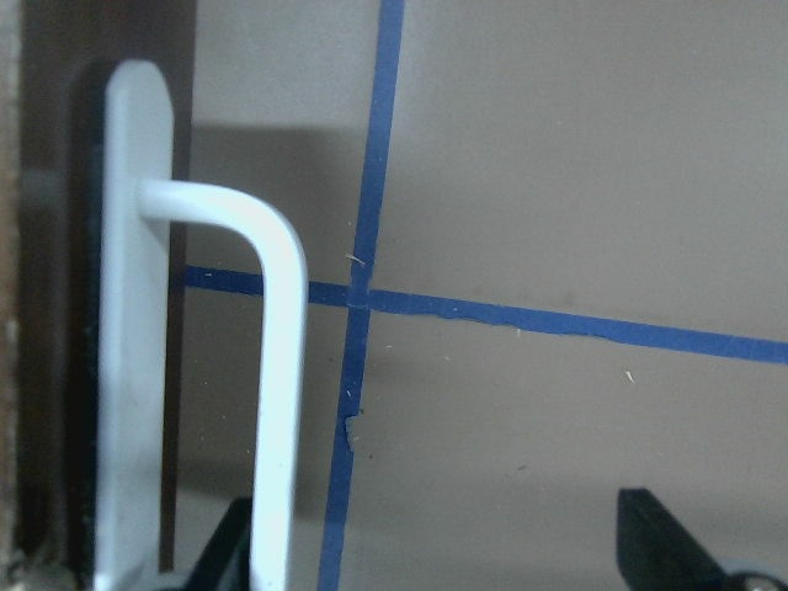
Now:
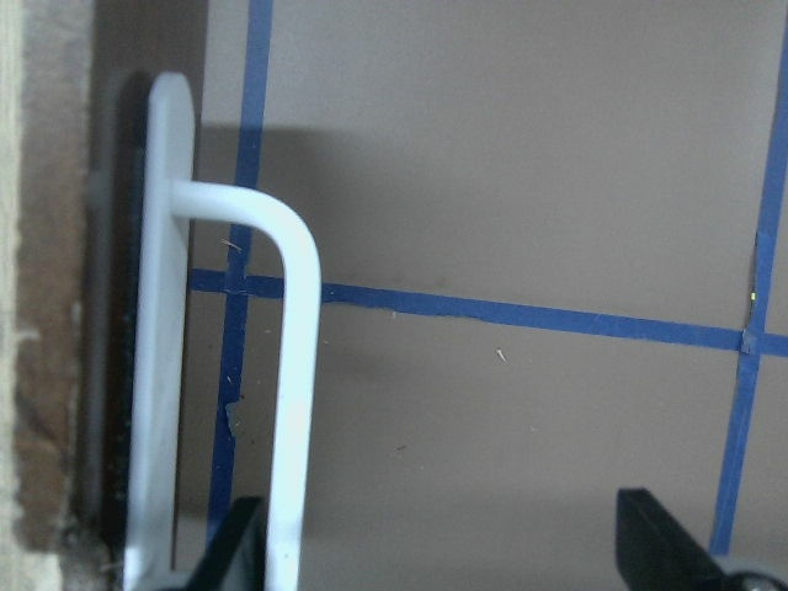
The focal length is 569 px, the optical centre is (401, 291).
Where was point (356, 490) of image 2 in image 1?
[474, 509]
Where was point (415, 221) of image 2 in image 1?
[544, 236]
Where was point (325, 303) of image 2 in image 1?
[448, 319]
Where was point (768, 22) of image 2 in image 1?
out of view
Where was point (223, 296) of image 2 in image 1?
[345, 309]
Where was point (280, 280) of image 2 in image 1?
[402, 295]
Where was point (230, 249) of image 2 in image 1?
[353, 263]
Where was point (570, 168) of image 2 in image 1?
[711, 182]
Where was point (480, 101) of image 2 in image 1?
[618, 112]
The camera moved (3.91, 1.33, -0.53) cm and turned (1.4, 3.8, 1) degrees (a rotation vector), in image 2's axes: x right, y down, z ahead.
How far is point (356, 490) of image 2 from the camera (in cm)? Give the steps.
Same point in image 1: (474, 509)
Lens distortion: small
Corrected for the turn = (474, 509) rotated by (-1.4, -3.8, -1) degrees = (440, 523)
Parallax in x = 440 - 356 = 84 px
Pixels from centre = 440 - 401 = 39 px
Depth = (focal length * move right - pixels from centre * move ahead) / parallax = (569 * 3.91 - 39 * (-0.53)) / 84 = (2224.79 - (-20.67)) / 84 = 2245.46 / 84 = 26.7 cm
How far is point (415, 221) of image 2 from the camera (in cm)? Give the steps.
Same point in image 1: (544, 236)
Lens distortion: small
Corrected for the turn = (544, 236) rotated by (-1.4, -3.8, -1) degrees = (503, 249)
Parallax in x = 503 - 415 = 88 px
Pixels from centre = 503 - 401 = 102 px
Depth = (focal length * move right - pixels from centre * move ahead) / parallax = (569 * 3.91 - 102 * (-0.53)) / 88 = (2224.79 - (-54.06)) / 88 = 2278.85 / 88 = 25.9 cm
